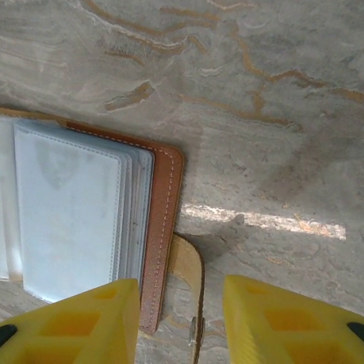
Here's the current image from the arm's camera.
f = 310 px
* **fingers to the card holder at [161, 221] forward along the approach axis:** 0.05 m
